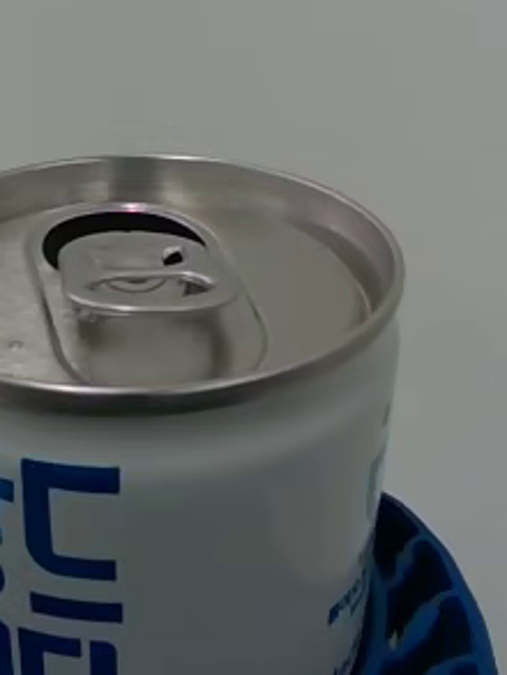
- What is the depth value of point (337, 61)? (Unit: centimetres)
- Somewhere near 27.7 centimetres.
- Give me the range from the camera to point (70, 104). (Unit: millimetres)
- It's about 290 millimetres away.
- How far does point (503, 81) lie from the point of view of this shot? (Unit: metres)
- The camera is 0.279 metres from point (503, 81).
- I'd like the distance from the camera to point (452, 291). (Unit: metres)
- That's 0.298 metres.
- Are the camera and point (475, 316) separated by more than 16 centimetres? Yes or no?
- Yes.
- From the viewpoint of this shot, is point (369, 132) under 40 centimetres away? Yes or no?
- Yes.
